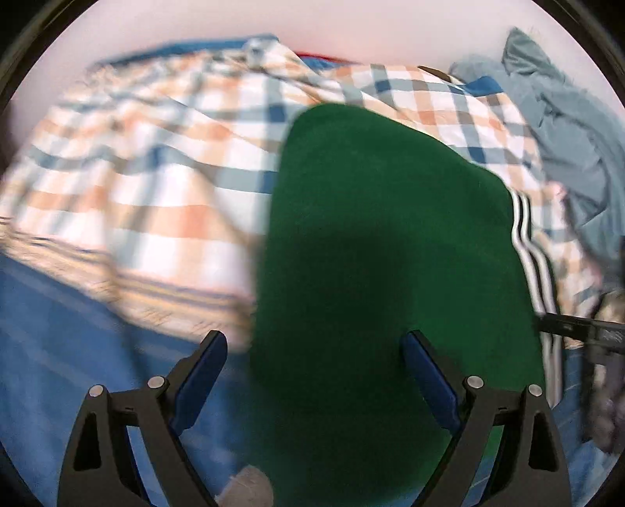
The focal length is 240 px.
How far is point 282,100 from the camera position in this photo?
0.889 ft

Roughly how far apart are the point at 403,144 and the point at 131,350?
25.2cm

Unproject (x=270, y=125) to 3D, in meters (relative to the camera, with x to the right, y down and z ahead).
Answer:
(-0.053, -0.168, 0.251)

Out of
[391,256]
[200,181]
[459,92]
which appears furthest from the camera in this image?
[459,92]

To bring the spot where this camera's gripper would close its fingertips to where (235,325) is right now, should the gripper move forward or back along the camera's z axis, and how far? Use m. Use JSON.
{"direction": "forward", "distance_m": 0.029}

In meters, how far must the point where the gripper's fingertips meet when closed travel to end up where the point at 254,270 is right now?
0.074

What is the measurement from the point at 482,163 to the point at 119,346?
18.67 inches

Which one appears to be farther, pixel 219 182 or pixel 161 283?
pixel 219 182

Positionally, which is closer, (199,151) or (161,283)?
(161,283)

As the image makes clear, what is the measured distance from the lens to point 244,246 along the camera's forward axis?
0.609 ft

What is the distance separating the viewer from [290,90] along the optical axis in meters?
0.281

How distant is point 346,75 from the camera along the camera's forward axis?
328mm

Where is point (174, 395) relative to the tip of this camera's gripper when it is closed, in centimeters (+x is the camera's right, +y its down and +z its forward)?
(-4.8, 1.1, -6.8)

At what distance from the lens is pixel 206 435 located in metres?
0.122

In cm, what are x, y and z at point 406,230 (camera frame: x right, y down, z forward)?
(5.4, -2.0, 13.2)

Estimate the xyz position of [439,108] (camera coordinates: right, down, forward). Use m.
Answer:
(0.199, -0.247, 0.281)

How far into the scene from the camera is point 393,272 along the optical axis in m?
0.125

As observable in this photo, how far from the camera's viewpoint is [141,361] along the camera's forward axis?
0.133 m

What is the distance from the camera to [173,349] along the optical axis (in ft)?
0.470

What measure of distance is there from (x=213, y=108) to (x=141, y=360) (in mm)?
303

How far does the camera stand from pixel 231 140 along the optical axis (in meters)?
0.230

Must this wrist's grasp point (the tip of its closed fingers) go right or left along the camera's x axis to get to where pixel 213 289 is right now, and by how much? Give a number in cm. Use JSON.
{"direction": "left", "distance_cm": 7.5}

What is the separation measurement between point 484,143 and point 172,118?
0.454m

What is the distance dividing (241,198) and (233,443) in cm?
20.0

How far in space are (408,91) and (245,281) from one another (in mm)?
379

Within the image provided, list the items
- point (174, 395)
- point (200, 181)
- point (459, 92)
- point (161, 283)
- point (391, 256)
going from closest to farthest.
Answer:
point (174, 395), point (391, 256), point (161, 283), point (200, 181), point (459, 92)

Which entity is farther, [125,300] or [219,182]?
[219,182]
